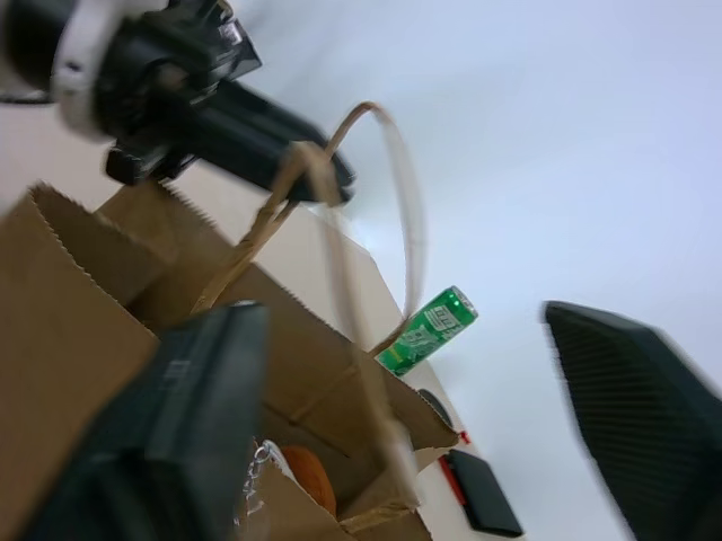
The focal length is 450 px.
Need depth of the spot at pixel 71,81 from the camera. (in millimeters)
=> Maybe 165 mm.
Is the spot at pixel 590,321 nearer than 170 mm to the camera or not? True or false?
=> True.
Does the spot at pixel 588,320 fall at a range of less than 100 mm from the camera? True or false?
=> True.
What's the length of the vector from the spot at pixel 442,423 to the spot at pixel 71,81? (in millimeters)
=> I get 302 mm.
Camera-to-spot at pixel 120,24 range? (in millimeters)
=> Roughly 164 mm.
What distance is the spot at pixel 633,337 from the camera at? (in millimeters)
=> Estimated at 73 mm.
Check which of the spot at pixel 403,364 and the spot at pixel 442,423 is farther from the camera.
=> The spot at pixel 403,364.
